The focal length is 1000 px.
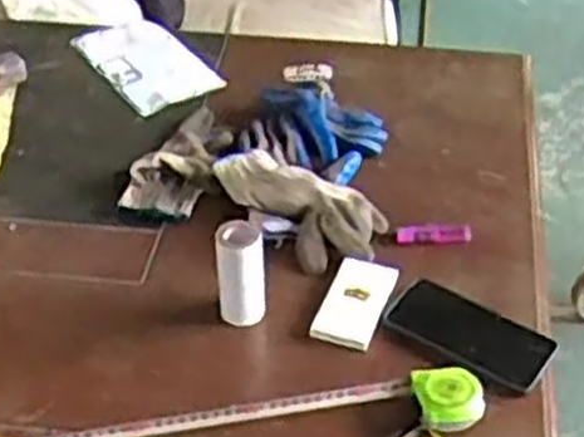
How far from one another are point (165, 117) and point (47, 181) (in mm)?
165

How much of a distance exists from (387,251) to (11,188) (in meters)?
0.427

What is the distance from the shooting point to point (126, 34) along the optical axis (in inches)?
54.39

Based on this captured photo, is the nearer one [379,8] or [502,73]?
[502,73]

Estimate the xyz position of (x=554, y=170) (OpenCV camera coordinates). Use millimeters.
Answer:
(604, -112, 2273)

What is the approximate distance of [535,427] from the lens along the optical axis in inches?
33.69

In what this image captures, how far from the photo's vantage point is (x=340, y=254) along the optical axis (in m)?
1.015

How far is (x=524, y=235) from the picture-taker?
3.406ft

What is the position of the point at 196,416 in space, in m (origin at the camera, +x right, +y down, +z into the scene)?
(-0.082, 0.171, 0.861)

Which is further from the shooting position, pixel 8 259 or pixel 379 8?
pixel 379 8

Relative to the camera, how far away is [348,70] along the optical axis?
1.274 metres

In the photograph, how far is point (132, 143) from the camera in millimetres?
1188

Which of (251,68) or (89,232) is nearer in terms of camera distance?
(89,232)

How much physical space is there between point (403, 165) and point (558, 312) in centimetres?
94.4

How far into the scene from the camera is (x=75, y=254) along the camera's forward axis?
3.397 feet

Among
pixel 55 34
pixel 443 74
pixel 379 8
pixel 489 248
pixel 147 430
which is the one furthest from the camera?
pixel 379 8

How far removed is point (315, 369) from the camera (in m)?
0.902

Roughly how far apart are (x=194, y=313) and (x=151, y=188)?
170 mm

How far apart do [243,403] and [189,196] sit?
291 millimetres

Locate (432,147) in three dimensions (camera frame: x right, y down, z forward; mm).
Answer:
(163, -82, 1150)

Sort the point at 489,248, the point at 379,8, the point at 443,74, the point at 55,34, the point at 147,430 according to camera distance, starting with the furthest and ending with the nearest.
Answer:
the point at 379,8, the point at 55,34, the point at 443,74, the point at 489,248, the point at 147,430

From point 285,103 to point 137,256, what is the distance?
0.278 metres

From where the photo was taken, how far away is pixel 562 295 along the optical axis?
2274mm
